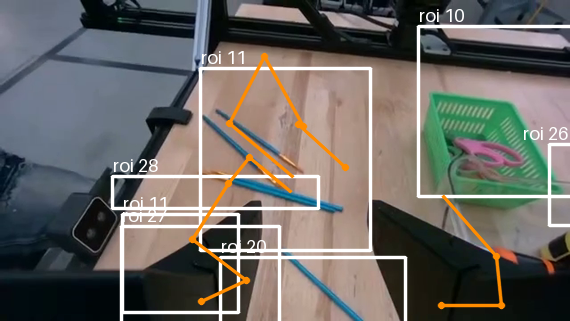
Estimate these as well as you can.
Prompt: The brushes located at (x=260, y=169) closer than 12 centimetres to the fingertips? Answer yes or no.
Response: no

